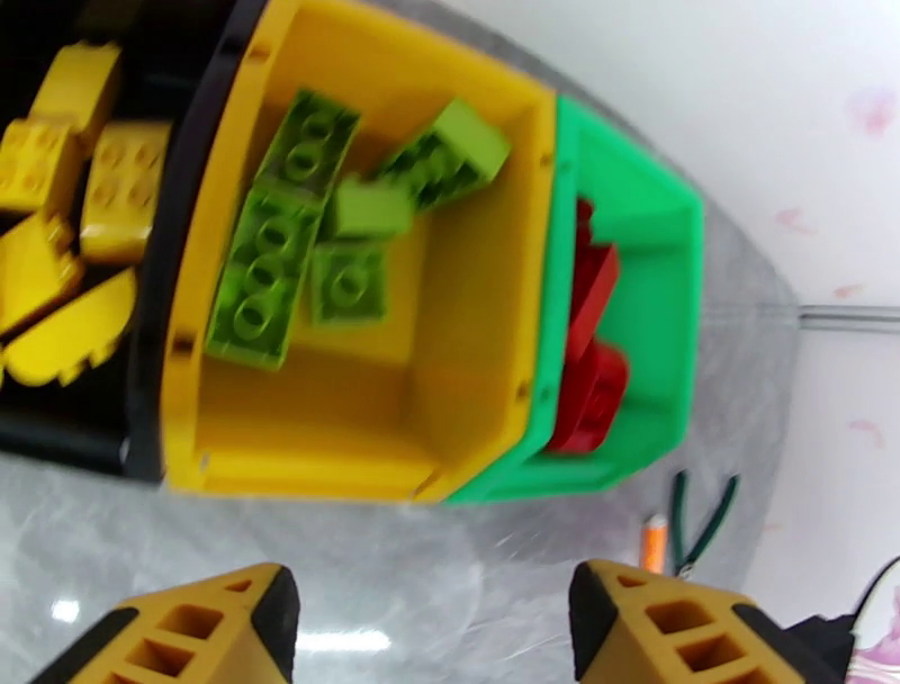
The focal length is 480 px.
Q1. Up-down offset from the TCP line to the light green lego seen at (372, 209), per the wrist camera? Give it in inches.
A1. up: 2.0

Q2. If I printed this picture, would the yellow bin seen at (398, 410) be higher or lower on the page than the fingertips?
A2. higher

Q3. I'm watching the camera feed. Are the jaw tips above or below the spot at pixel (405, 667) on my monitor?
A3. above

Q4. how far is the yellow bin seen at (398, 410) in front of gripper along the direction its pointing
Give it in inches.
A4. 5.1

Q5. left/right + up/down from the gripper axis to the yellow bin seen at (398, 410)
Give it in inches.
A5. left: 0.8 / down: 1.7

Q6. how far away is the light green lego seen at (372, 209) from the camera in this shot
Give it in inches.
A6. 7.2

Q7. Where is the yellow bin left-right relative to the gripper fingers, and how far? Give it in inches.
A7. left: 0.8

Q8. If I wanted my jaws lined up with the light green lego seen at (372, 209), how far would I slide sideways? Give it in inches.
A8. left: 1.1

